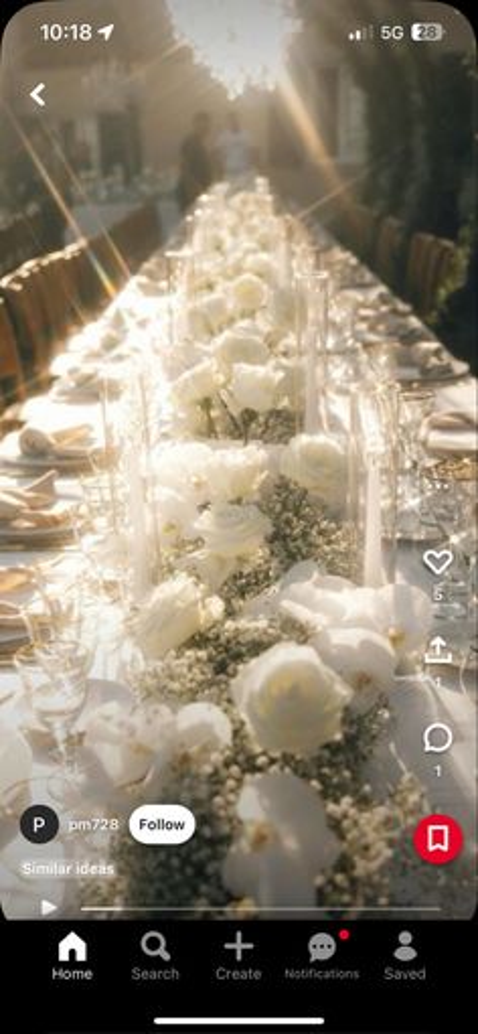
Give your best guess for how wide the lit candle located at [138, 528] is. approx. 2cm
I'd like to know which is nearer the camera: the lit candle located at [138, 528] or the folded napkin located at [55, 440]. the lit candle
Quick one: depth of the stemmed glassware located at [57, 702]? approx. 207cm
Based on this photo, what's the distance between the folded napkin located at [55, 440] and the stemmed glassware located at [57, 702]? approx. 133cm
